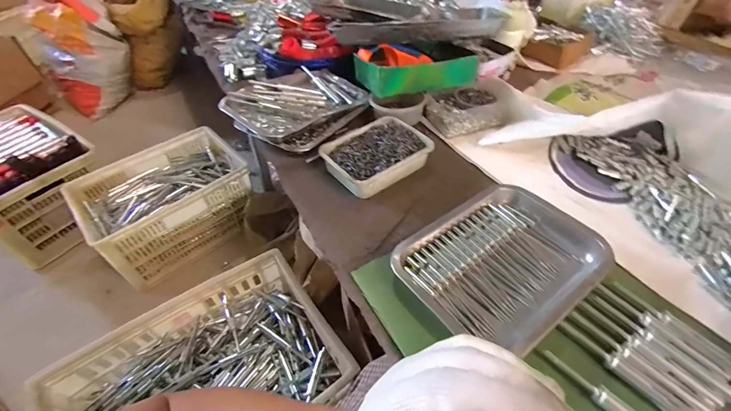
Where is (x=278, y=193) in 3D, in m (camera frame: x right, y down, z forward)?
(-0.282, -0.040, 1.139)

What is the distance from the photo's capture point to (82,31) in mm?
1580

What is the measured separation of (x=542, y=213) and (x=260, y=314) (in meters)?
0.64

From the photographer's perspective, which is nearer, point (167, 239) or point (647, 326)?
point (647, 326)

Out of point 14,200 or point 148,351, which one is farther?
point 14,200

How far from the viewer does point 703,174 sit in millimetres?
590

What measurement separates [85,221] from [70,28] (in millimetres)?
1110

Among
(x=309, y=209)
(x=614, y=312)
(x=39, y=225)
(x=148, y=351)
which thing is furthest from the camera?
(x=39, y=225)

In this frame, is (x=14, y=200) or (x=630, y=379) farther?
(x=14, y=200)

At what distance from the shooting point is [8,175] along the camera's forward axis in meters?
1.00

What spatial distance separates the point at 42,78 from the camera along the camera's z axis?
173.7cm

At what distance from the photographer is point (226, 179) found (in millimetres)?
1071

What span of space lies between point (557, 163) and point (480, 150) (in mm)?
136

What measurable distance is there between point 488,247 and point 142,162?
1102mm

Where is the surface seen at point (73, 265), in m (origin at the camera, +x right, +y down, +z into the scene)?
(-0.943, 0.193, 1.131)

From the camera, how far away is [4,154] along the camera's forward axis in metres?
1.07

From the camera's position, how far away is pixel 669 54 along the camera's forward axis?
900 millimetres

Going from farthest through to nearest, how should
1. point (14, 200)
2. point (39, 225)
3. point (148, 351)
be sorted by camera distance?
point (39, 225)
point (14, 200)
point (148, 351)

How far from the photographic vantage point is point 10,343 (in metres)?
0.99

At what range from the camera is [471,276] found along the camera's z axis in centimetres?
46.0

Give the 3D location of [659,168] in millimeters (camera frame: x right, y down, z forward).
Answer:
(510, -65, 607)

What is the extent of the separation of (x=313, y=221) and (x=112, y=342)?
1.653 feet

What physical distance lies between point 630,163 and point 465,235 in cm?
36.6
